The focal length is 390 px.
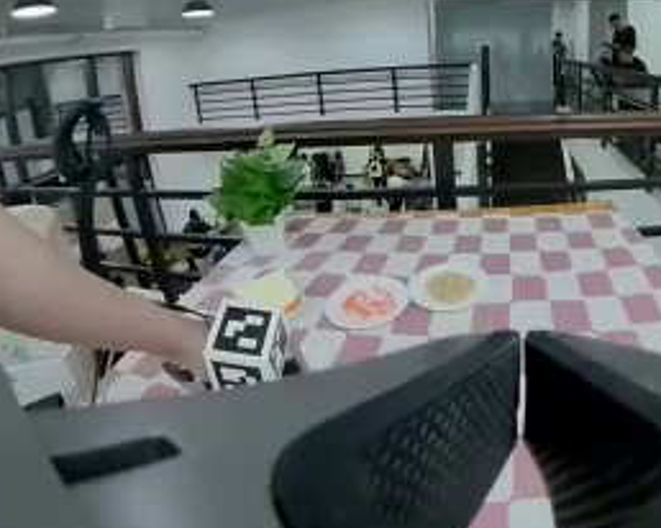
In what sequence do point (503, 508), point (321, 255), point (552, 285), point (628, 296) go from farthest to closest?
point (321, 255), point (552, 285), point (628, 296), point (503, 508)

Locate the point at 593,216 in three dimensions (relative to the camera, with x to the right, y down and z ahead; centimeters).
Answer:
(64.6, -9.2, 82.4)

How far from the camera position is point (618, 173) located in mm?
2895

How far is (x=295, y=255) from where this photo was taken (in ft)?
3.28

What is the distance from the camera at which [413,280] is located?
0.78 m

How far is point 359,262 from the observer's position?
910mm

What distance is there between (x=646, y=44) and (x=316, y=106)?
231.55 inches

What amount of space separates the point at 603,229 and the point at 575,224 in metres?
0.07

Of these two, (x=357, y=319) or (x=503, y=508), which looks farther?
(x=357, y=319)

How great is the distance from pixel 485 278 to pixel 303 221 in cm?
58.9

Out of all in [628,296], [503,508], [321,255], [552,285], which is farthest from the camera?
[321,255]

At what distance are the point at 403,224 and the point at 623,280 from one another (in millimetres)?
574

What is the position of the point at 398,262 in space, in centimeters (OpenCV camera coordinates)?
(14.4, 0.0, 87.1)

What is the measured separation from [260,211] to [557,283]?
63.9 centimetres

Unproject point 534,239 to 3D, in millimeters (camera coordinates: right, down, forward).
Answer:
(454, -39, 814)

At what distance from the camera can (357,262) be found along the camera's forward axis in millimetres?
913

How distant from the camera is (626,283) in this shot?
58.8 cm

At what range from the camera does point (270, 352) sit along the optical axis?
42.5 centimetres

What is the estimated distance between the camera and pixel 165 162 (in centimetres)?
625.7

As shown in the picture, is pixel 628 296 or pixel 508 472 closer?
pixel 508 472

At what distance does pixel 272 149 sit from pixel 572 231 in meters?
0.71

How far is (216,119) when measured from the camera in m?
7.44

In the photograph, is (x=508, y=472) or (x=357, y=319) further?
(x=357, y=319)
